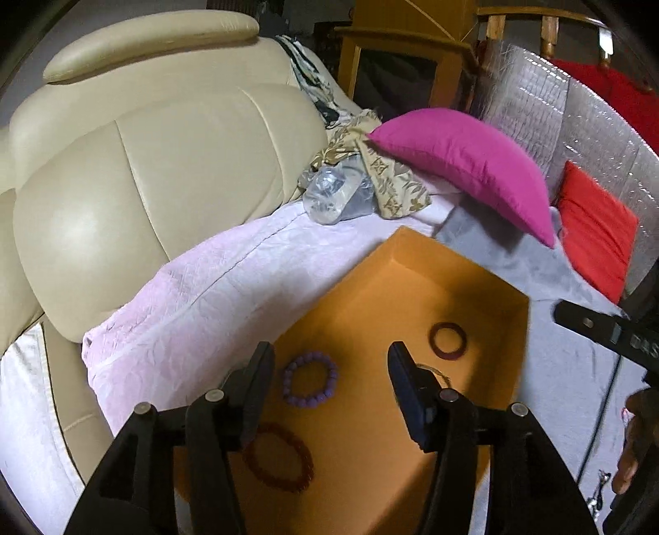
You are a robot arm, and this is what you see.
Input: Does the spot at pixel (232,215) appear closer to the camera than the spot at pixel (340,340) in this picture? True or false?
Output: false
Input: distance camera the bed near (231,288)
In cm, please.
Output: 30.5 cm
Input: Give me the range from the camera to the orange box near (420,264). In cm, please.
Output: 32.7 cm
